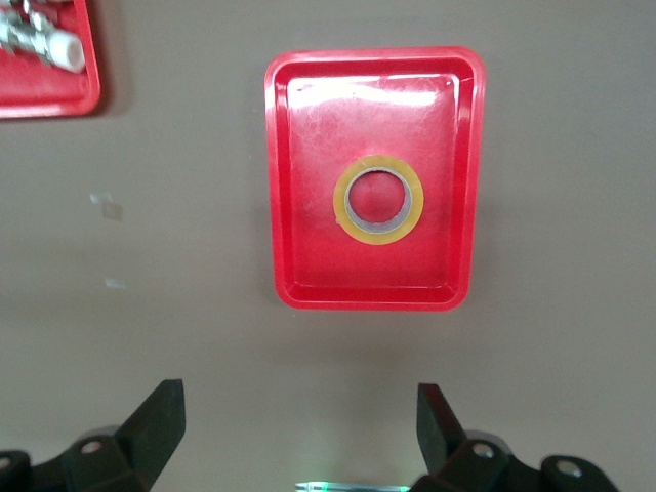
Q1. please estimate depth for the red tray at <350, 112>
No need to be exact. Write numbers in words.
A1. fifty-one centimetres

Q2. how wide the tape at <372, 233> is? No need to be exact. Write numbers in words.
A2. twelve centimetres

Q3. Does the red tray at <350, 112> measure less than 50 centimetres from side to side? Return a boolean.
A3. true

